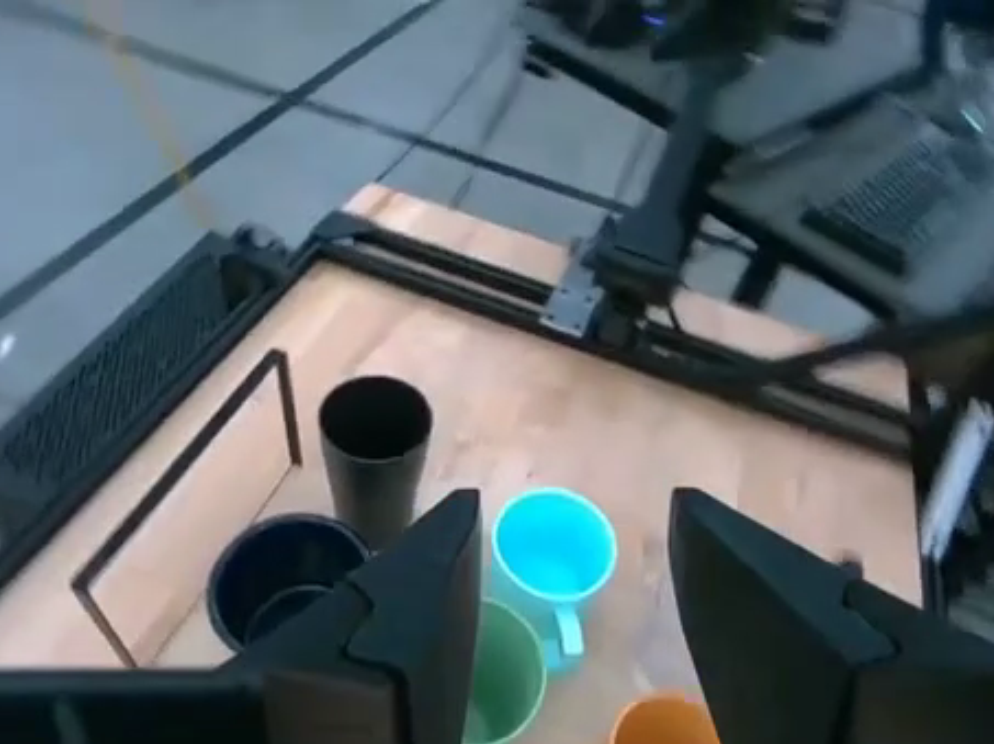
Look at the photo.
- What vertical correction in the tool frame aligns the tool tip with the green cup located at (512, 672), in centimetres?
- down by 24.7 centimetres
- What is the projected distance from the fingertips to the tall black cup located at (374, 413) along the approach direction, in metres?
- approx. 0.392 metres
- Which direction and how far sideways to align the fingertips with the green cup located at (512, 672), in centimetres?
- left by 1.2 centimetres
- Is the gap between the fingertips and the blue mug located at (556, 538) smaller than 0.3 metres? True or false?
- false
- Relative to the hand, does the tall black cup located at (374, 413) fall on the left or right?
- left
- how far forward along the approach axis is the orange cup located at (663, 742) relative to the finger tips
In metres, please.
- approx. 0.237 metres
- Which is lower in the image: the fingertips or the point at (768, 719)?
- the point at (768, 719)
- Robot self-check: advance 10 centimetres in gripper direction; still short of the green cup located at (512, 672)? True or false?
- true
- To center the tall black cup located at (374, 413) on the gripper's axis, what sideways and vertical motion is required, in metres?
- left by 0.115 metres / down by 0.131 metres
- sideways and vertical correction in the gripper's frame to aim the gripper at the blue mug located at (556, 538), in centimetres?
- right by 1.9 centimetres / down by 21.9 centimetres
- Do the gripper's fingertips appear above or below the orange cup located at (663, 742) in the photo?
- above
